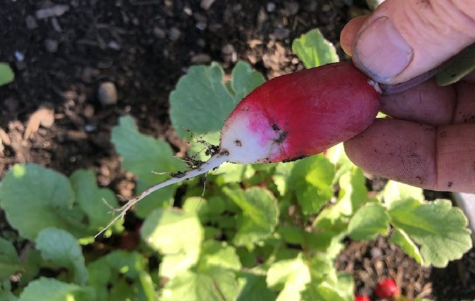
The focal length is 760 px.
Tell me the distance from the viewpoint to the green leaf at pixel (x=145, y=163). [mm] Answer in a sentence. Relative to the camera, the green leaf at pixel (x=145, y=163) sits at a depth of 351 mm.
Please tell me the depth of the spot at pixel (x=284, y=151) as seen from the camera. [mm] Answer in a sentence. From where the picture was taken, the spot at pixel (x=284, y=151) is about 289 mm away.
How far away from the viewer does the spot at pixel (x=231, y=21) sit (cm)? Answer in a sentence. The spot at pixel (x=231, y=21) sits 41 cm from the camera.
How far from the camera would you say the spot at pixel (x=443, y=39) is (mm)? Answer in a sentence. The camera is separated from the spot at pixel (x=443, y=39) by 260 mm.
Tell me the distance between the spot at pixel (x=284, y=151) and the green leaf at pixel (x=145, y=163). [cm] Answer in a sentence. The actual distance between the spot at pixel (x=284, y=151) and the green leaf at pixel (x=145, y=163) is close to 9 cm.
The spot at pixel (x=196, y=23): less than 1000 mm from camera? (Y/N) Y
